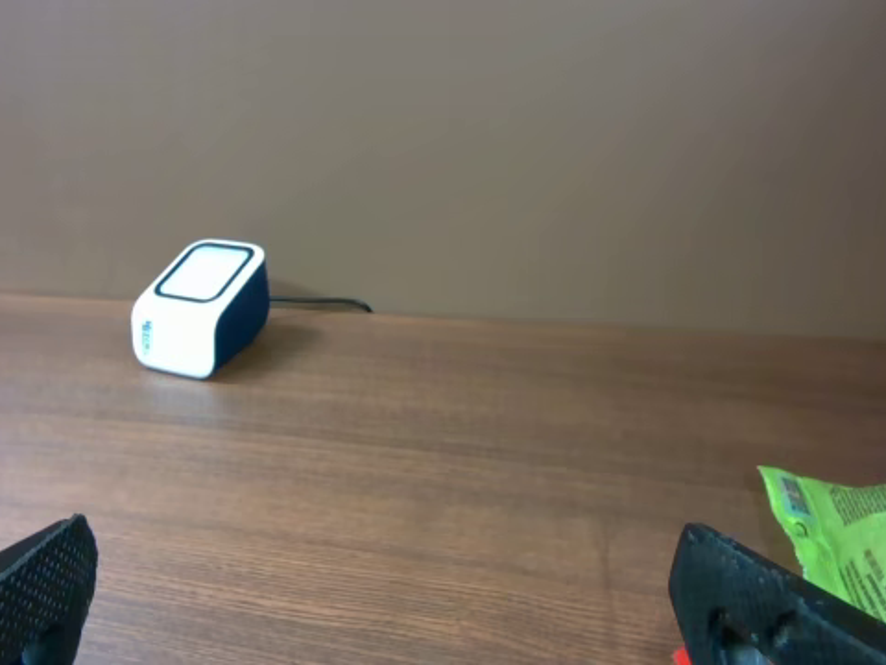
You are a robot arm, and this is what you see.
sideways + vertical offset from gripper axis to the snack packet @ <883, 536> 27.4 cm to the right / 16.8 cm down
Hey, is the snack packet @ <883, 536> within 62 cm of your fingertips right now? yes
